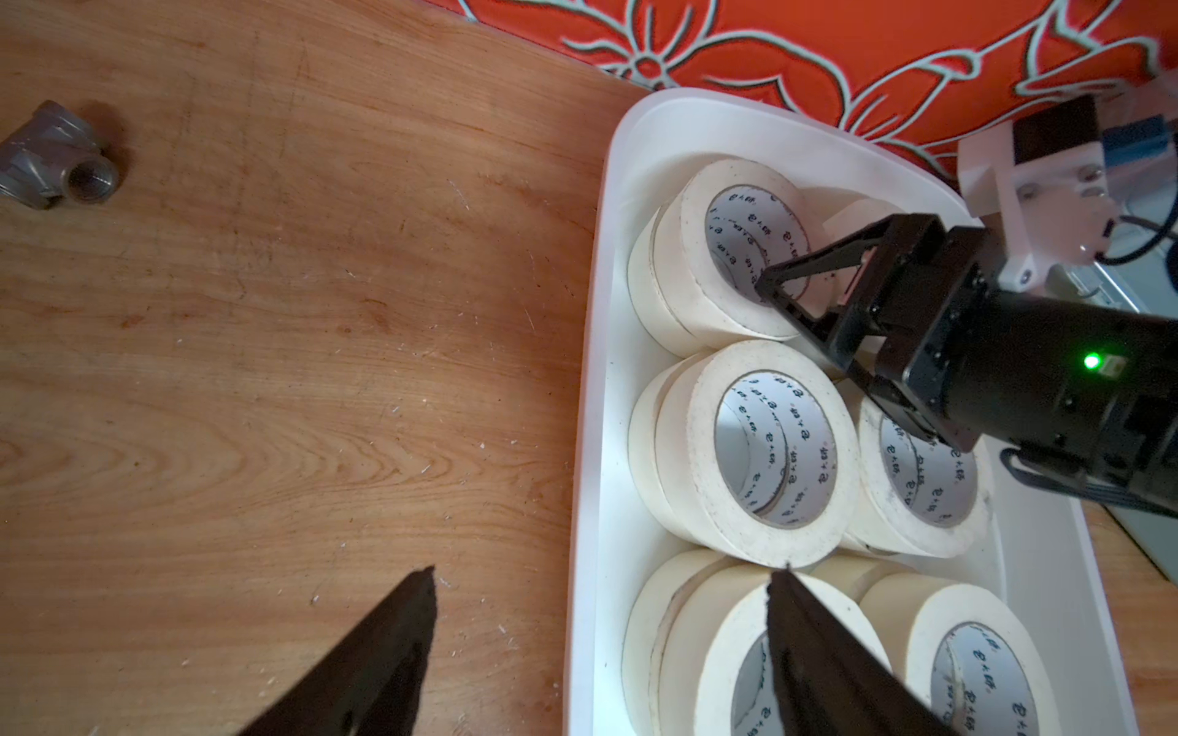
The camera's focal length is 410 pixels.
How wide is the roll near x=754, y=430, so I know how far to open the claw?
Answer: roughly 11.5 cm
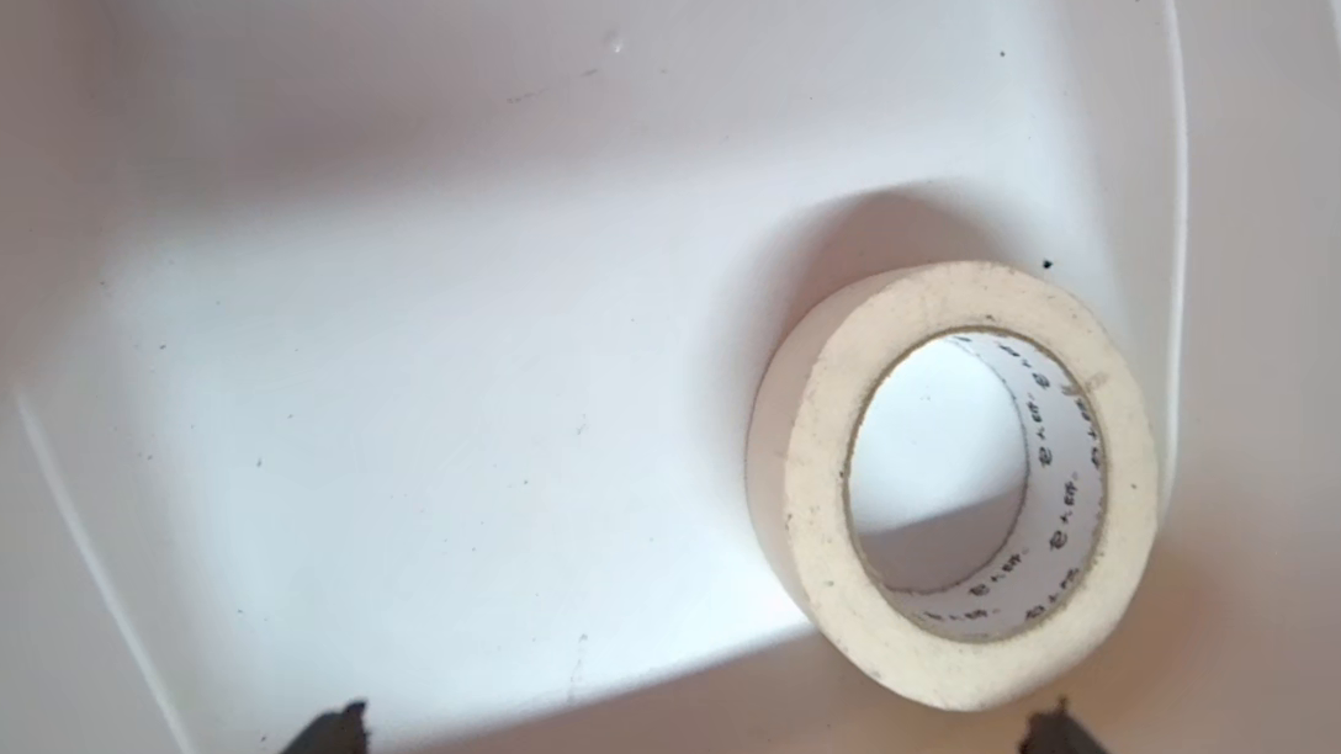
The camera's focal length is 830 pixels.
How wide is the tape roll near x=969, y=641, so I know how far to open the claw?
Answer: roughly 11.4 cm
